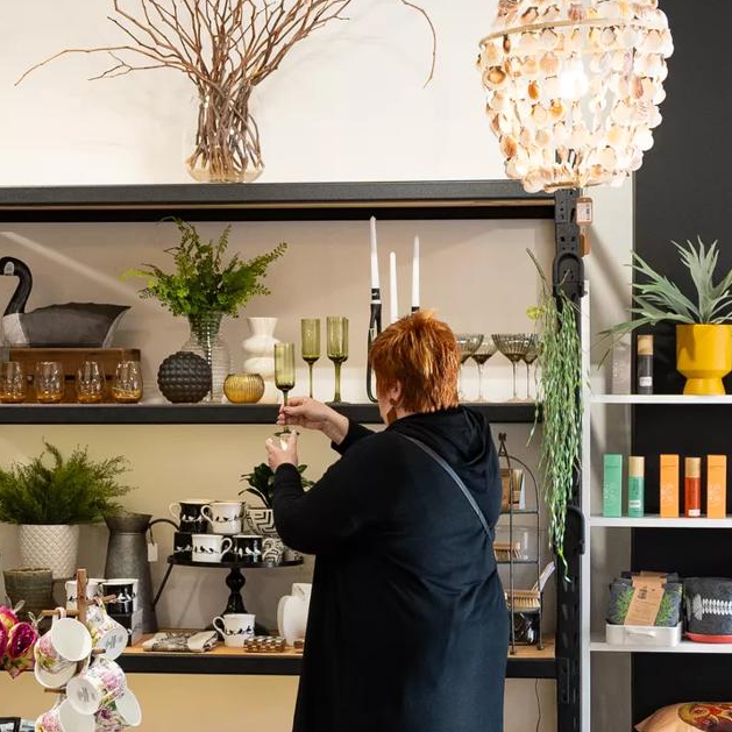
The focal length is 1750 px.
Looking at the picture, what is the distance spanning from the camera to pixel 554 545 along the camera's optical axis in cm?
484

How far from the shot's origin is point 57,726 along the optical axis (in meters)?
3.23

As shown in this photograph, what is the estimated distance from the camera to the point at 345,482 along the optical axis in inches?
162

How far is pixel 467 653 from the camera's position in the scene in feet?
13.8

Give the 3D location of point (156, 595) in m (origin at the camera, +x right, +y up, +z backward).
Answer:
(-0.64, -0.70, -5.33)

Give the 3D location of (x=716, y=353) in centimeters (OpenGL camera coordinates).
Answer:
(99, 4, -497)

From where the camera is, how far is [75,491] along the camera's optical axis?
17.0 ft

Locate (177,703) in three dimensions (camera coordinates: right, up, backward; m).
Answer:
(-0.59, -1.06, -5.44)

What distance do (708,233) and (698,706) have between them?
4.57 feet

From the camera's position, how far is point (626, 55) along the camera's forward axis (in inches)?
132

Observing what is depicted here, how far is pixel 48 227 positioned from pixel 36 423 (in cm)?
75

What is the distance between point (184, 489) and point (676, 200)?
1742 millimetres

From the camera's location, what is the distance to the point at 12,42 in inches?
218

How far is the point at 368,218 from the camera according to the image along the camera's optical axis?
5.39 meters

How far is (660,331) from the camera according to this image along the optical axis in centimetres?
523

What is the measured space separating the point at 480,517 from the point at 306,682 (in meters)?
0.58

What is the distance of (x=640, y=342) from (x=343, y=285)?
95cm

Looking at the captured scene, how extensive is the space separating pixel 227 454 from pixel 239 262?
23.6 inches
